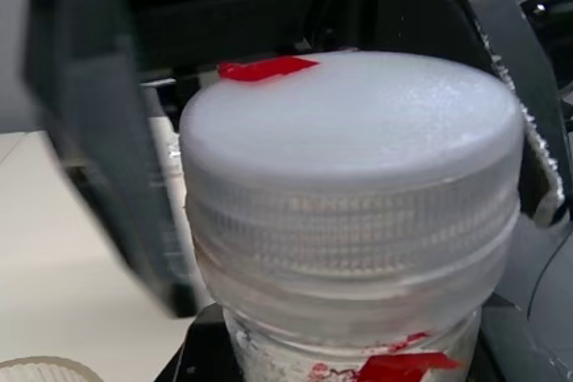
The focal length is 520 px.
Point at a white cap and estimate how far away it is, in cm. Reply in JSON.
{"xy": [386, 236], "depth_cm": 5.0}
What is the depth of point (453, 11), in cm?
7.4
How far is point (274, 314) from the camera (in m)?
0.06
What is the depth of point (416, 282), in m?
0.05
